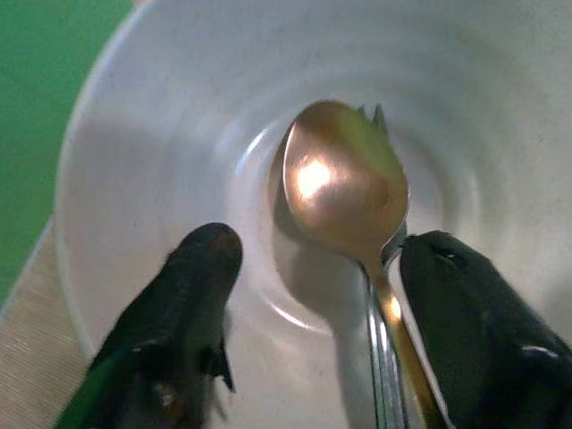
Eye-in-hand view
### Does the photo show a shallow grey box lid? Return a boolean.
false

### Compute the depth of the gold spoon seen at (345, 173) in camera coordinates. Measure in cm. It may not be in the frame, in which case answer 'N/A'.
about 12.4 centimetres

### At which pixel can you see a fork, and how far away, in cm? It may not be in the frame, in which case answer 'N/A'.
(379, 356), 10.7 centimetres

